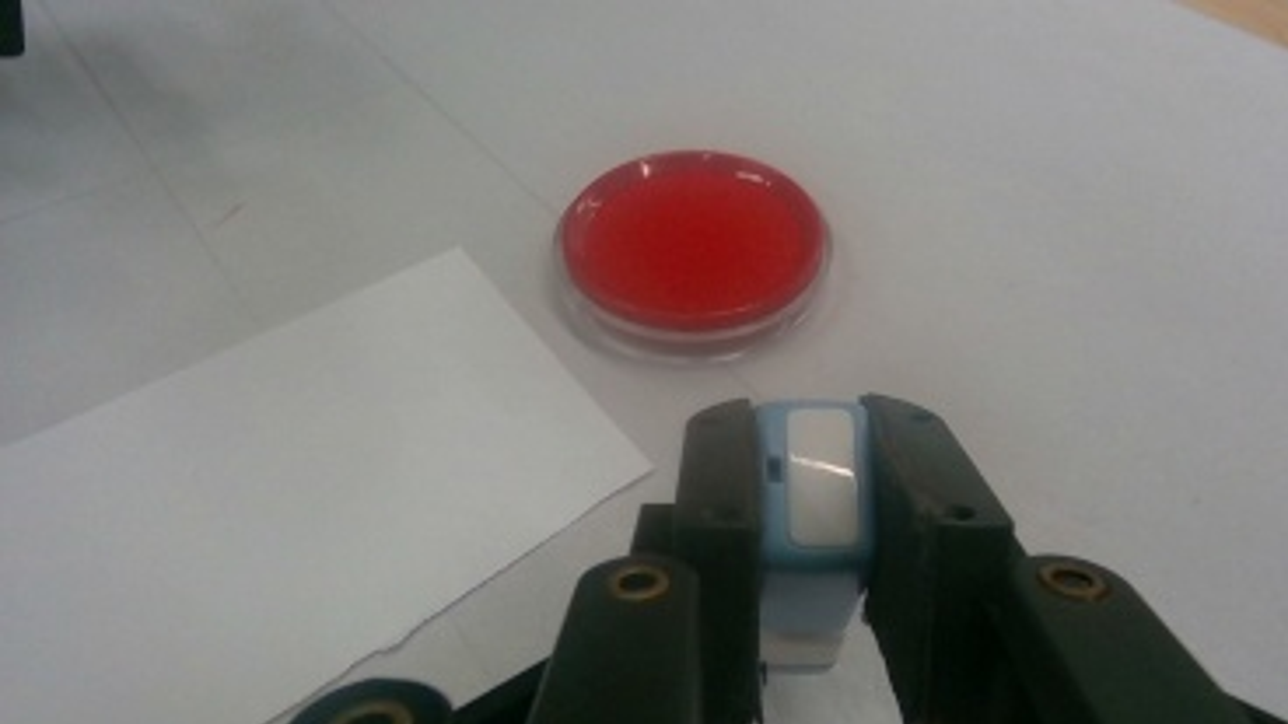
Distance of the white paper sheet near (264, 508) from the lens? Give it in inches. Number only. Answer: 7.0
How wide does the hand have to open to take the red dish near (694, 250)? Give it in inches. Number only. Answer: 2.9
Tell me the distance from the viewpoint to the red dish near (694, 250). Give it in inches. Number only. Answer: 8.6
